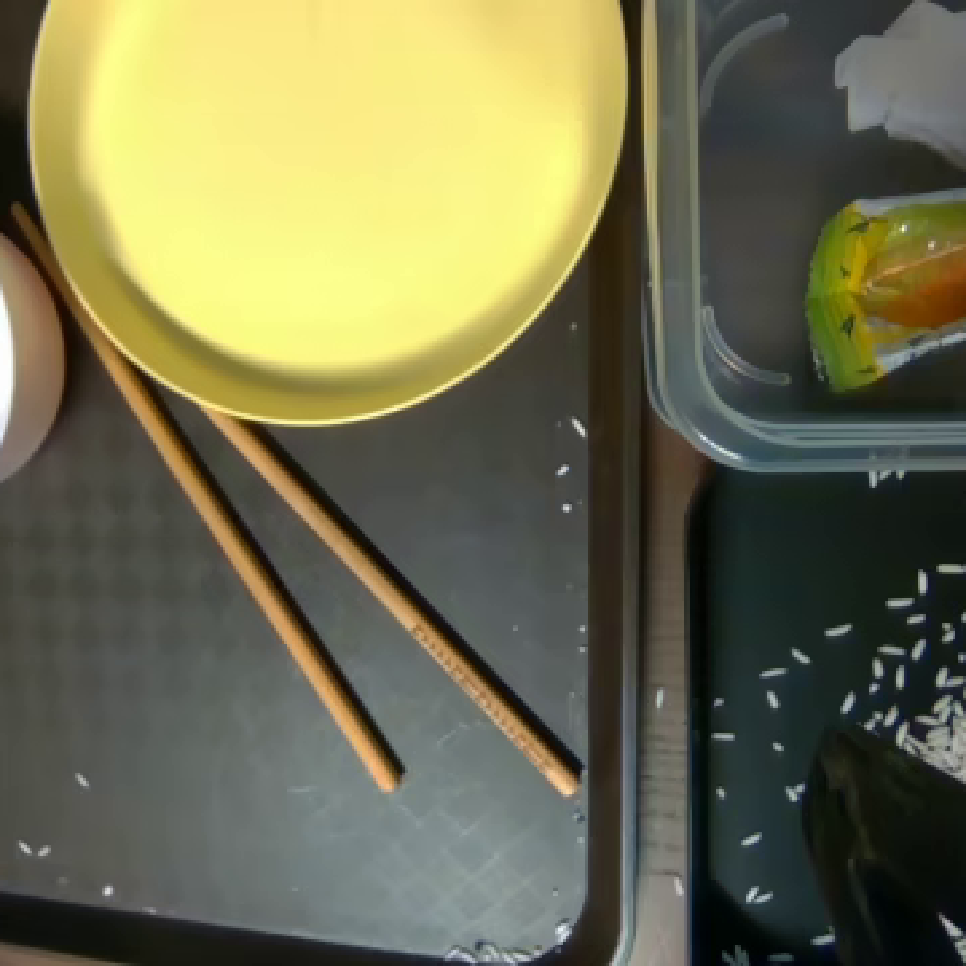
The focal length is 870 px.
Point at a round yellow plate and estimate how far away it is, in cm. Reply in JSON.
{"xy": [323, 162], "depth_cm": 27.6}
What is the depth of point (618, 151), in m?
0.24
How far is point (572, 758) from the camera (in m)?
0.28
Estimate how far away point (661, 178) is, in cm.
24.6
